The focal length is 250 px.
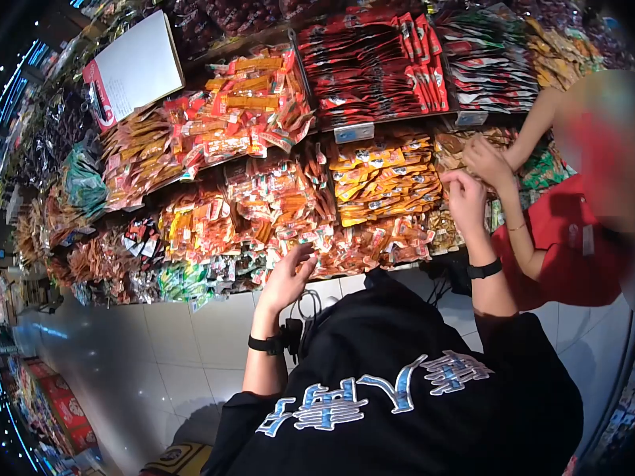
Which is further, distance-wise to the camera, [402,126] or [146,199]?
[146,199]

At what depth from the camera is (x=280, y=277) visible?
41.4 cm

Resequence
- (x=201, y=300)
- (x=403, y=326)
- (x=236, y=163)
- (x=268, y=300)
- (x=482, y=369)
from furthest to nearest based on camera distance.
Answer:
(x=201, y=300), (x=236, y=163), (x=268, y=300), (x=403, y=326), (x=482, y=369)

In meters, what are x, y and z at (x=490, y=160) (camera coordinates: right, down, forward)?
(0.357, -0.159, 0.391)

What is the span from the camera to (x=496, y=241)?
0.710 meters

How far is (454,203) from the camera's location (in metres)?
0.368

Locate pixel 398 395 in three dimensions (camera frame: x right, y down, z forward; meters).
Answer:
(0.083, 0.160, 0.201)

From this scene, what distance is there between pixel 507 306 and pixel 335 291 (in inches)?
47.92

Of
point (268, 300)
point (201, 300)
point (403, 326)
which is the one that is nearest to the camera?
point (403, 326)

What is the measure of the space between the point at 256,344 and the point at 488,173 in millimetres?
562

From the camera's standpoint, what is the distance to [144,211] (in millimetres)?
695

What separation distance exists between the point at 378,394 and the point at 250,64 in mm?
604

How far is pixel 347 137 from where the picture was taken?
462 mm

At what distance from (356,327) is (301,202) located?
0.394 meters

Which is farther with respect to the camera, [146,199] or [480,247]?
[146,199]

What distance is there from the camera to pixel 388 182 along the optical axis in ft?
1.963

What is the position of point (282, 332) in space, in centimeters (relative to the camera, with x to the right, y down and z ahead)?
(-6.2, 17.2, 41.7)

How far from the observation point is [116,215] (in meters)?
0.691

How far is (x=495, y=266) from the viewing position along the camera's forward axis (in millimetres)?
351

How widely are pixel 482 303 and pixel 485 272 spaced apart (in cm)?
6.2

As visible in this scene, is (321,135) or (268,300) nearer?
(268,300)

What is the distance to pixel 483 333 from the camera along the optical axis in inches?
13.56

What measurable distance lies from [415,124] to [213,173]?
22.88 inches
